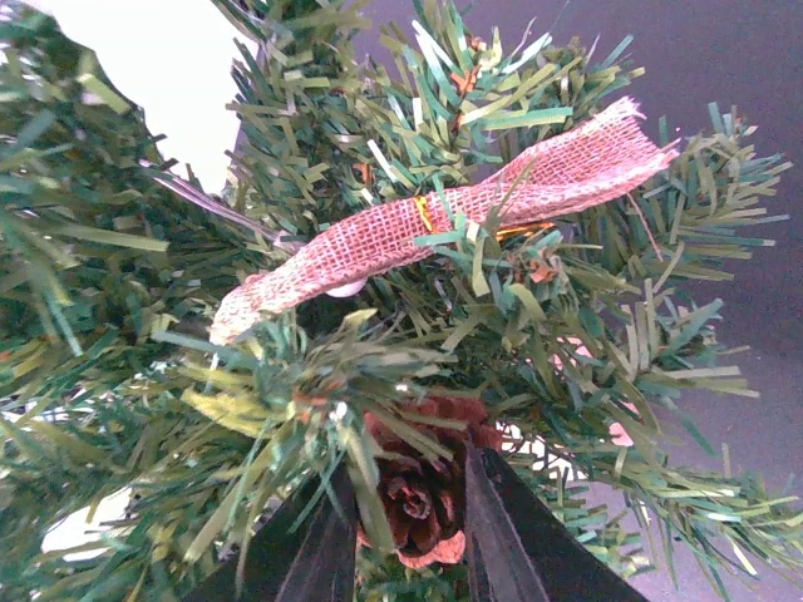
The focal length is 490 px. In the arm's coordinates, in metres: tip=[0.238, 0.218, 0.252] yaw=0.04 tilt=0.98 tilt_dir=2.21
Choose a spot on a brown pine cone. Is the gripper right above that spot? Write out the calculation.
Brown pine cone: at (408, 482)
Going straight down, the gripper lands at: (410, 473)
Error right in the picture: about 0.000 m
Error up in the picture: about -0.002 m
Picture right, in the arm's axes = (cos(yaw), sin(yaw)) = (cos(0.04), sin(0.04)) = (0.999, 0.040)
Picture up, in the arm's axes = (-sin(yaw), cos(yaw)) = (-0.040, 0.999)
Move = error right * picture right + error up * picture up = 0.000 * (0.999, 0.040) + (-0.002) * (-0.040, 0.999) = (0.000, -0.002) m
Target = tip + move = (0.238, 0.218) + (0.000, -0.002) = (0.238, 0.216) m
Length of the move = sqrt(0.000^2 + (-0.002)^2) = 0.002 m
Lined up (within 0.02 m)? 0.002 < 0.02, so yes
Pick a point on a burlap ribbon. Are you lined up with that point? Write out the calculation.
Burlap ribbon: at (584, 168)
Going straight down, the gripper lands at: (410, 473)
Error right in the picture: about 0.031 m
Error up in the picture: about 0.069 m
Picture right, in the arm's axes = (cos(yaw), sin(yaw)) = (cos(0.04), sin(0.04)) = (0.999, 0.040)
Picture up, in the arm's axes = (-sin(yaw), cos(yaw)) = (-0.040, 0.999)
Move = error right * picture right + error up * picture up = 0.031 * (0.999, 0.040) + 0.069 * (-0.040, 0.999) = (0.028, 0.070) m
Target = tip + move = (0.238, 0.218) + (0.028, 0.070) = (0.266, 0.288) m
Length of the move = sqrt(0.028^2 + 0.070^2) = 0.075 m
Lined up (within 0.02 m)? 0.075 >= 0.02, so no
